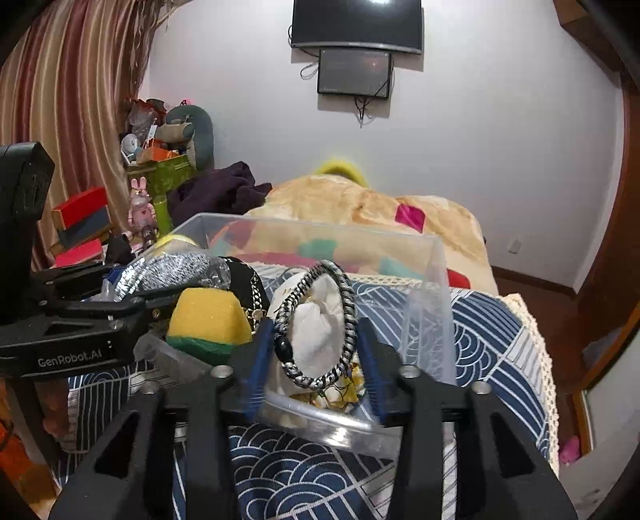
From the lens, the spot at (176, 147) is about 1.391 metres away.
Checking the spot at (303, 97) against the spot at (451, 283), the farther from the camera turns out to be the spot at (303, 97).
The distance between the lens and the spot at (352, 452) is 0.122 metres.
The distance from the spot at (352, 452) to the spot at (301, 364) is 0.074 metres.
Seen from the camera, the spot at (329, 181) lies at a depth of 0.747 metres.
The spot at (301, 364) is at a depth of 0.123 metres.
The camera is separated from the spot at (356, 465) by 0.115 metres.
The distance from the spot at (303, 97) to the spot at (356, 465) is 1.571 metres.
